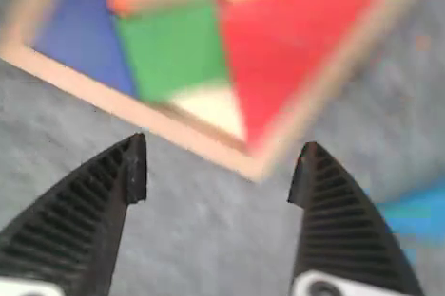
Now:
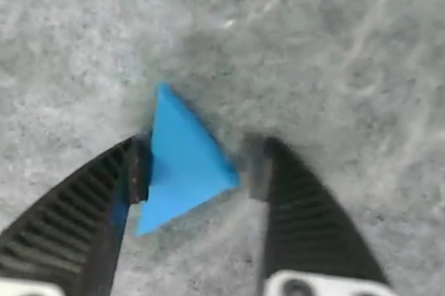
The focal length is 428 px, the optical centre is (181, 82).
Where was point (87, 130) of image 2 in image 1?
[399, 162]
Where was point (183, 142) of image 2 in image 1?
out of view
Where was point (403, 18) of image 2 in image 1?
out of view
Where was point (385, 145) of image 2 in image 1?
out of view
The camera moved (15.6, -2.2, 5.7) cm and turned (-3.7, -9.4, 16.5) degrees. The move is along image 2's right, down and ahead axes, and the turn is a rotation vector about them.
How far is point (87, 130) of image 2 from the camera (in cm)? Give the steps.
Match in image 1: (399, 162)
Lens distortion: small
Corrected for the turn = (399, 162) rotated by (3.7, 9.4, -16.5) degrees = (506, 59)
Disparity in x = 506 − 87 = 419 px
Pixels from centre = 506 − 181 = 325 px
Depth = (focal length × move right − pixels from centre × move ahead) ÷ disparity = (428 × 15.6 − 325 × 5.7) ÷ 419 = (6676.8 − 1852.5) ÷ 419 = 4824.3 ÷ 419 = 11.5 cm
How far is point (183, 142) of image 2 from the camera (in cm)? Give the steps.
Match in image 1: out of view, so can't triangulate
Depth ≈ 11.1 cm
